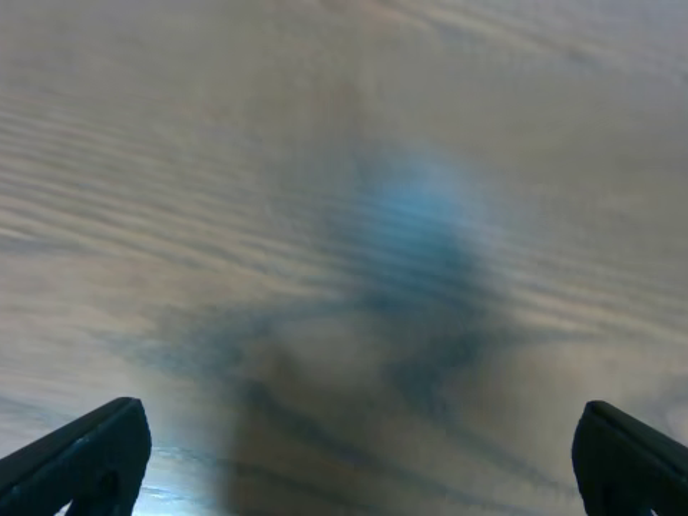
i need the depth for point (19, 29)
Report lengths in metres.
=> 0.251 meters
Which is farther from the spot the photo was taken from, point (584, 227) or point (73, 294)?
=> Point (584, 227)
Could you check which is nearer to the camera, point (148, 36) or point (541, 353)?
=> Point (541, 353)
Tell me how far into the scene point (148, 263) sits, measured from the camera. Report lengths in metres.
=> 0.208 meters
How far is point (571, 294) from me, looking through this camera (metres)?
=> 0.226 meters
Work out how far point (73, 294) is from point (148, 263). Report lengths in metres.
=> 0.032 meters
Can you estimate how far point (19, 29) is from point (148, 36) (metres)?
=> 0.065 meters
